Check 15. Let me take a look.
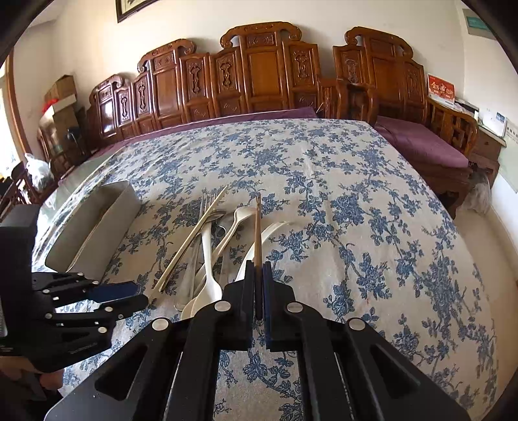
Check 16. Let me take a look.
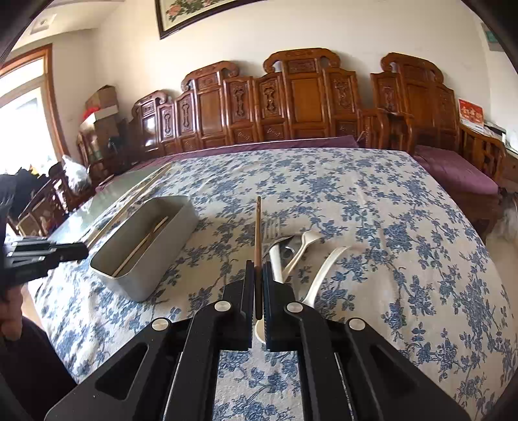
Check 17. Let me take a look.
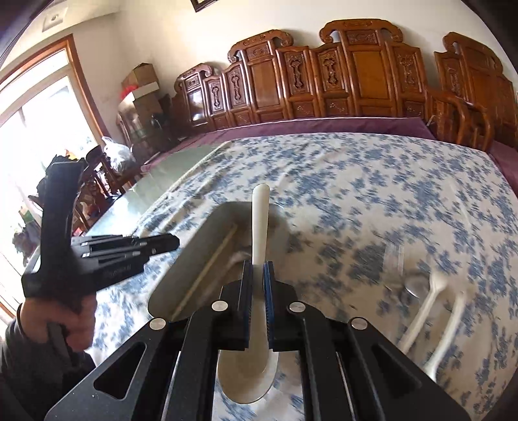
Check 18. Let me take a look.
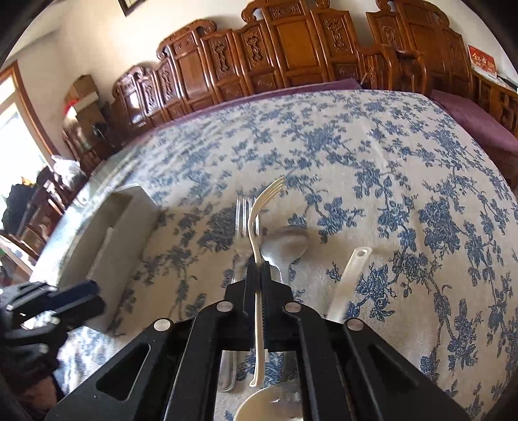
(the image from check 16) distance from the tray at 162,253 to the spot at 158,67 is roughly 1.90 metres
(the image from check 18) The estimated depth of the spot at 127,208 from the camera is 0.21 metres.
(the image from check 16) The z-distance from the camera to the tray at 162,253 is 0.27 metres.
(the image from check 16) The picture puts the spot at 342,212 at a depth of 0.33 metres.
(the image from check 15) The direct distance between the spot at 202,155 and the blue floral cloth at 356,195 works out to 0.35 metres.
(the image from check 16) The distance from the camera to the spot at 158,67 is 1.26 metres.
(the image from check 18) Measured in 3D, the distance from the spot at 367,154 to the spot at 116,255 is 0.34 metres.
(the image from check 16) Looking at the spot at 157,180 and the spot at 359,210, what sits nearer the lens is the spot at 359,210.
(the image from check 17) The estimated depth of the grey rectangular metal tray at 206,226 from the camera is 0.30 metres.
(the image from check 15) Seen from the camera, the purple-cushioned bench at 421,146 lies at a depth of 0.60 metres.
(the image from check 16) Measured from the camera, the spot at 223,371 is 0.15 metres away.
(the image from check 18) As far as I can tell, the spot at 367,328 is 0.06 metres from the camera.
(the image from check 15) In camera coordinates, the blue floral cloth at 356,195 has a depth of 0.28 metres.
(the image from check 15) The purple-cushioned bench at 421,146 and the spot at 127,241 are 1.04 metres apart.
